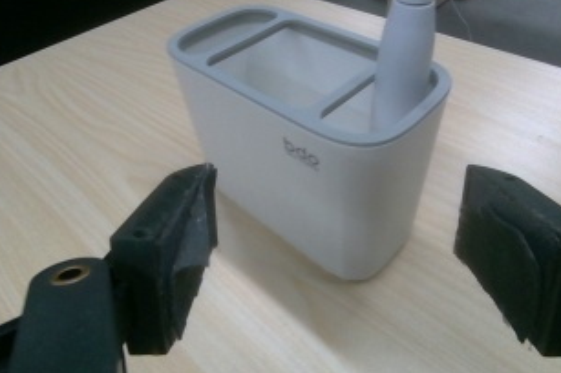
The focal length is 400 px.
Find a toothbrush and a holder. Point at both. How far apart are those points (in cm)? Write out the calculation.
Toothbrush: at (402, 44), depth ≈ 16.0 cm
Holder: at (307, 152), depth ≈ 17.0 cm
Offset in the image plane ≈ 5.8 cm
Depth offset = 17.0 - 16.0 = 1.0 cm
Straight-line distance = sqrt(offset in the image plane^2 + depth offset^2) = sqrt(5.8^2 + 1.0^2) = 5.9 cm
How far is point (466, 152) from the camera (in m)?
0.31
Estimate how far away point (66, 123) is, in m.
0.36
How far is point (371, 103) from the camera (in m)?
0.19
